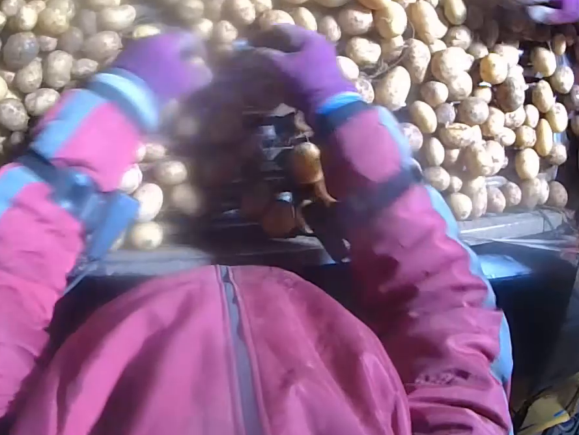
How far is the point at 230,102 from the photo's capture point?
0.479 m

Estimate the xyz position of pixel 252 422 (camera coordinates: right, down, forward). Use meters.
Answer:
(-0.012, 0.096, 0.170)

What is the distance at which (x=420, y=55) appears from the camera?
1.654 feet

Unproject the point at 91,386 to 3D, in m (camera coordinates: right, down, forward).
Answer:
(-0.103, 0.096, 0.188)

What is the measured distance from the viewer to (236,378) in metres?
0.199

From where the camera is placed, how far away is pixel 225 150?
1.627ft

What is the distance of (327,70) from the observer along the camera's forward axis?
0.405 meters

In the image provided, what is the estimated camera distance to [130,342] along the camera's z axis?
0.735 ft

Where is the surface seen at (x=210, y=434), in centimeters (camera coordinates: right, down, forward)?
(-3.0, 9.9, 16.1)

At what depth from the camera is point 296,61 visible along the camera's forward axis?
0.390m

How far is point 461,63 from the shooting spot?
0.515 m

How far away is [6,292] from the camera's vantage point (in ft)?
0.787
